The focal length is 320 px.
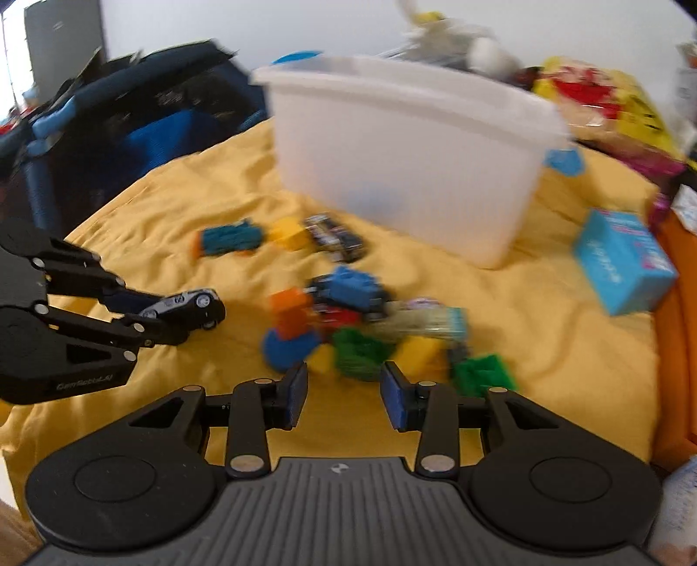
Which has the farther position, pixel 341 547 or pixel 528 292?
pixel 528 292

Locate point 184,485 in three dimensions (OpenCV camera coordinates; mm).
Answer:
(-28, 35, 45)

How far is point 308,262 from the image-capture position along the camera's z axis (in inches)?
10.48

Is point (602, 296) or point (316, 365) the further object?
point (602, 296)

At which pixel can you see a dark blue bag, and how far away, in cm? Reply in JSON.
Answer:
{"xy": [130, 122], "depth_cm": 56.4}

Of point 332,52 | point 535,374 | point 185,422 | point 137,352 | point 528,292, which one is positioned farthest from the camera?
point 332,52

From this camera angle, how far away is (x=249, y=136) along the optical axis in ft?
1.320

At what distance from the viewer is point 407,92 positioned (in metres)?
0.188

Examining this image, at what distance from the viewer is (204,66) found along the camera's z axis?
54.5cm

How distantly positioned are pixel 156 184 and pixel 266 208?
17.5 centimetres

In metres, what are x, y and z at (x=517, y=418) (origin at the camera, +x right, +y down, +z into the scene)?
(0.047, 0.035, 0.073)

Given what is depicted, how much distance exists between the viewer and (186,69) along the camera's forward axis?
0.490 m

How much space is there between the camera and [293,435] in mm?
175

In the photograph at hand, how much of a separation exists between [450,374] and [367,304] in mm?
73

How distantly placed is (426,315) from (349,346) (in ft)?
0.171

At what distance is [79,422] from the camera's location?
0.158 meters

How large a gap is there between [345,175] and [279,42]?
861 mm

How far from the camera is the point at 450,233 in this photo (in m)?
0.266
